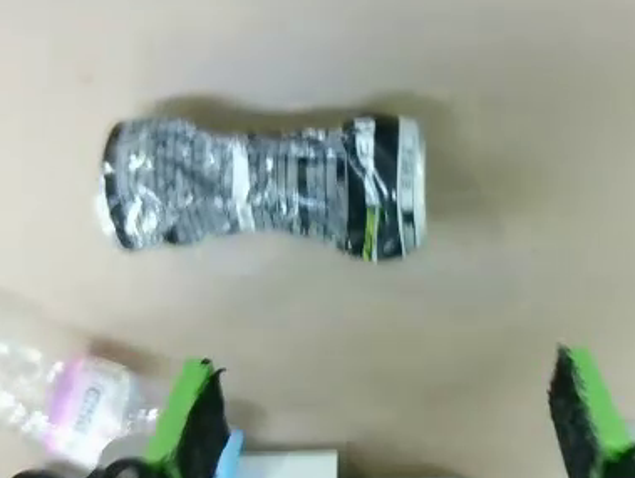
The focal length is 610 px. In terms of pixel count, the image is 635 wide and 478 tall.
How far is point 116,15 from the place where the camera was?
26.1cm

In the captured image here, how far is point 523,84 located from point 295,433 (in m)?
0.213

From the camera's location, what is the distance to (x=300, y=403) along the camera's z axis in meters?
0.313

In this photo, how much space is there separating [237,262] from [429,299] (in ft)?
0.310

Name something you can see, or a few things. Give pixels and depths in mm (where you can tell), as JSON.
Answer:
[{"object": "black can", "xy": [267, 187], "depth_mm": 235}, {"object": "crumpled clear plastic bottle", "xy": [20, 388]}]

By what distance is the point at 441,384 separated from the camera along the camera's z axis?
0.995 feet

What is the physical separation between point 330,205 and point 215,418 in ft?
0.390

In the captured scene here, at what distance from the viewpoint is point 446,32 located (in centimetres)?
25.2

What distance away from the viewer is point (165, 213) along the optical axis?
0.773 ft

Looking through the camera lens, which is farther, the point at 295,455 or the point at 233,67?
the point at 295,455

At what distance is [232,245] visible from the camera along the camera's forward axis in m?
0.289

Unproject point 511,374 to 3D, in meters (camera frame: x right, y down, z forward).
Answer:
(0.099, 0.071, 0.299)

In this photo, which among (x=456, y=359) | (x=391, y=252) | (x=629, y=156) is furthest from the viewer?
(x=456, y=359)

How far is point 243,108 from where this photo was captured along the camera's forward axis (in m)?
0.269

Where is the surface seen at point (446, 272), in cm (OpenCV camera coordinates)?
(6.1, 1.6, 28.4)

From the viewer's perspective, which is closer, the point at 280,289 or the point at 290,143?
the point at 290,143

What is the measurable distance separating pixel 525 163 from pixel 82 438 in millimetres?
245

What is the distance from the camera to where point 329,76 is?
0.262 m
